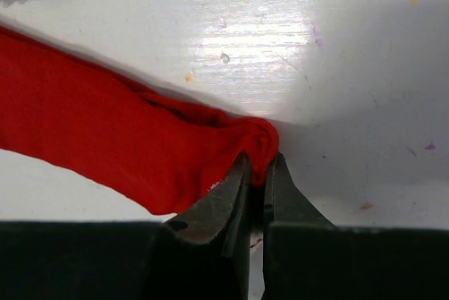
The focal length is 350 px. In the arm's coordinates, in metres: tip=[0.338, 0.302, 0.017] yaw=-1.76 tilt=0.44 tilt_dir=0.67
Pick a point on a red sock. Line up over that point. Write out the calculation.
Red sock: pixel (55, 107)
Where the gripper would land: (267, 152)
Error right in the picture ≈ -0.110 m
Error up in the picture ≈ 0.005 m
Picture right, in the arm's axes = (cos(yaw), sin(yaw)) = (cos(-1.76), sin(-1.76)) = (-0.188, -0.982)
Picture up, in the arm's axes = (-sin(yaw), cos(yaw)) = (0.982, -0.188)
Move = error right × picture right + error up × picture up = -0.110 × (-0.188, -0.982) + 0.005 × (0.982, -0.188) = (0.026, 0.107) m
New position = tip + move = (0.338, 0.302) + (0.026, 0.107) = (0.364, 0.409) m
Distance to move = √(0.026² + 0.107²) = 0.110 m
Already lined up (within 0.02 m)? 0.110 ≥ 0.02, so no
